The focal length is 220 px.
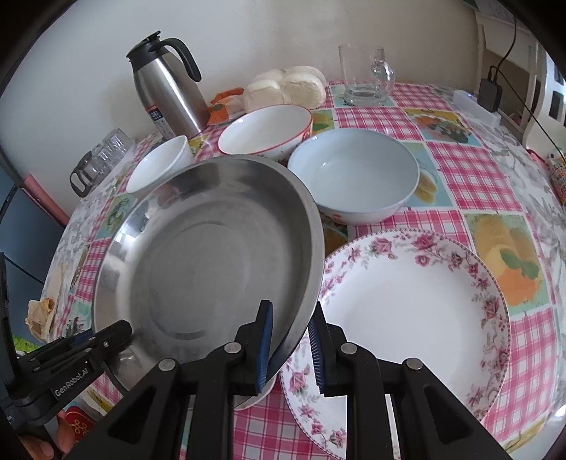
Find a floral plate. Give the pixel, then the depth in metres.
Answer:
[417,311], 0.142 metres

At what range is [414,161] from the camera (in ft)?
0.503

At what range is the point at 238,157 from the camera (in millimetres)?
180

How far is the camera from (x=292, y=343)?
101mm

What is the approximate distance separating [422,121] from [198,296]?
0.392 metres

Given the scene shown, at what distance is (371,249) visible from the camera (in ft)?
0.529

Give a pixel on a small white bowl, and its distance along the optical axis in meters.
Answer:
(159,166), 0.300 meters

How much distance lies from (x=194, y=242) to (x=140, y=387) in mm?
151

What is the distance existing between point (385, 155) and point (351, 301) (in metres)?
0.140

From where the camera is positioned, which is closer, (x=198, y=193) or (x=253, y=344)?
(x=253, y=344)

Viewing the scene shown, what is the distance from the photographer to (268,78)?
0.305 m

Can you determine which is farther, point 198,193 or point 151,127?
point 151,127

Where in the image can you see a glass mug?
[364, 74]

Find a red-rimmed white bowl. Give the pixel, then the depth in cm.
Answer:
(265, 134), 26.0 cm

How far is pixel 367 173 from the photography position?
19.2 cm

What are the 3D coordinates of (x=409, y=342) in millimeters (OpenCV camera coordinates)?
(92, 70, 134)

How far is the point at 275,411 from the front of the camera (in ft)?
0.441

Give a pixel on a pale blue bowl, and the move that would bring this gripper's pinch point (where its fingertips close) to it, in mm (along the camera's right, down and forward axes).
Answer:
[354, 173], offset (65, -110, 67)

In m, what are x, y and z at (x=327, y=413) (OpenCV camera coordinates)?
(0.028, 0.114, 0.118)

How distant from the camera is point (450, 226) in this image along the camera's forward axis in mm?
170

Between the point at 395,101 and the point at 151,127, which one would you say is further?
the point at 151,127

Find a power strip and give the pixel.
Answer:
(478, 106)
